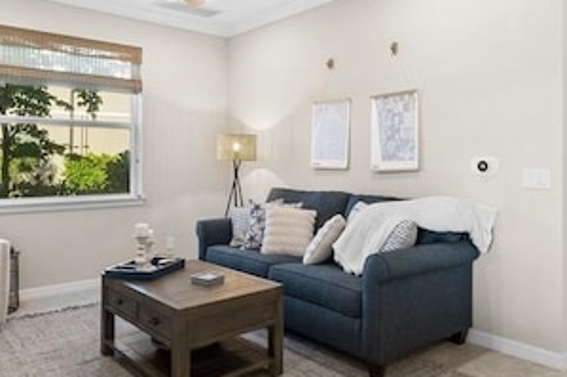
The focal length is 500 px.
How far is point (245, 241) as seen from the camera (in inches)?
165

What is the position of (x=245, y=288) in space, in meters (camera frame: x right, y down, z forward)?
(-0.19, 0.54, 2.81)

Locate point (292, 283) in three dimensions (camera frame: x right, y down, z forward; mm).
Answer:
(76, 602, 3283)

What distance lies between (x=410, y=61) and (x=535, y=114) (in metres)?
1.08

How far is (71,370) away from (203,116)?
10.5 feet

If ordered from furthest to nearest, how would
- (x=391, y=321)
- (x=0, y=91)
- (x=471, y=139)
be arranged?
1. (x=0, y=91)
2. (x=471, y=139)
3. (x=391, y=321)

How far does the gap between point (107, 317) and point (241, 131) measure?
2.87 metres

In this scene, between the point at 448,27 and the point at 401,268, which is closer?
the point at 401,268

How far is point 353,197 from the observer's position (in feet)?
13.3

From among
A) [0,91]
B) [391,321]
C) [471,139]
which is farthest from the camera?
[0,91]

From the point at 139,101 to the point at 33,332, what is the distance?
240 cm

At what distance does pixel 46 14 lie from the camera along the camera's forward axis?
459cm

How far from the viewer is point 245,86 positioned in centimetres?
554

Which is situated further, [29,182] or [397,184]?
[29,182]

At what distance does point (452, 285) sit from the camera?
3099 millimetres

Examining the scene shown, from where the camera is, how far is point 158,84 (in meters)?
5.26

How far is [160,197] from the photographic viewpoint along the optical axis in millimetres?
5301

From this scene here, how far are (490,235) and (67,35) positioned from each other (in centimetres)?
400

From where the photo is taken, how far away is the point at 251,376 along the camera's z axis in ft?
9.44

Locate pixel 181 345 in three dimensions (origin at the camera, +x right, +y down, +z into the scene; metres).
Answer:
(-0.47, 0.74, 2.50)

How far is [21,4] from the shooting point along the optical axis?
4.47 meters

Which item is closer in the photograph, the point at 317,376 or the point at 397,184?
the point at 317,376

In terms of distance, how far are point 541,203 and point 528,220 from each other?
5.5 inches
